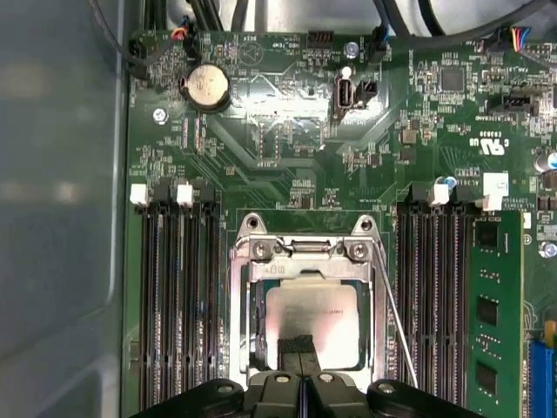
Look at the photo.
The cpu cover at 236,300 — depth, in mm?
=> Somewhere near 166 mm.
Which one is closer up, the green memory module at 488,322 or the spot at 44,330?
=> That's the spot at 44,330.
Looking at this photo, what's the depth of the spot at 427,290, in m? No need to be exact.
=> The camera is 0.17 m from the spot at 427,290.
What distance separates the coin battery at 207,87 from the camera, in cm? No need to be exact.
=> I'd estimate 17 cm.
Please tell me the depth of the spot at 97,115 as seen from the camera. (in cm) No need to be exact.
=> 15 cm.
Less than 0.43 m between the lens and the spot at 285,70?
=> Yes
